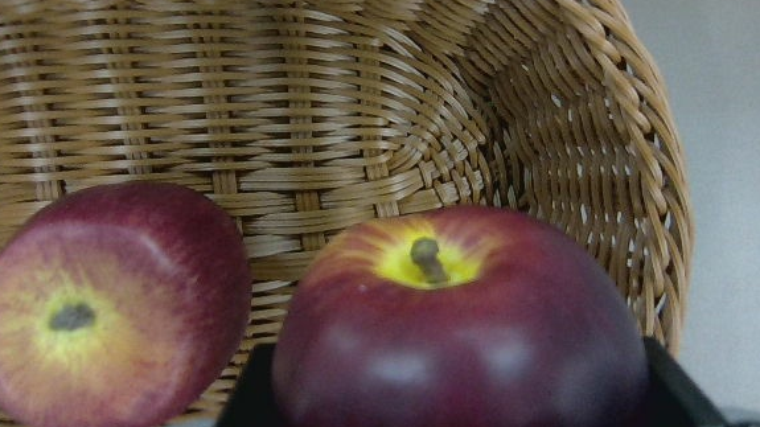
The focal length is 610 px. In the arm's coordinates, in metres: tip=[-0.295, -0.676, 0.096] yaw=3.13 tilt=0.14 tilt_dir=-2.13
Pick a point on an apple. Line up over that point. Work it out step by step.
Apple: at (452, 331)
Going straight down, the gripper lands at: (452, 360)
Gap right in the picture ≈ -0.005 m
Gap up in the picture ≈ 0.021 m
Picture right, in the arm's axes = (cos(yaw), sin(yaw)) = (cos(3.13), sin(3.13)) = (-1.000, 0.012)
Picture up, in the arm's axes = (-sin(yaw), cos(yaw)) = (-0.012, -1.000)
Move = gap right · picture right + gap up · picture up = -0.005 · (-1.000, 0.012) + 0.021 · (-0.012, -1.000) = (0.005, -0.021) m
Target = tip + move = (-0.295, -0.676) + (0.005, -0.021) = (-0.290, -0.697) m
Length of the move = √(0.005² + (-0.021)²) = 0.022 m
Lined up before moving (within 0.02 m)? 0.022 ≥ 0.02, so no
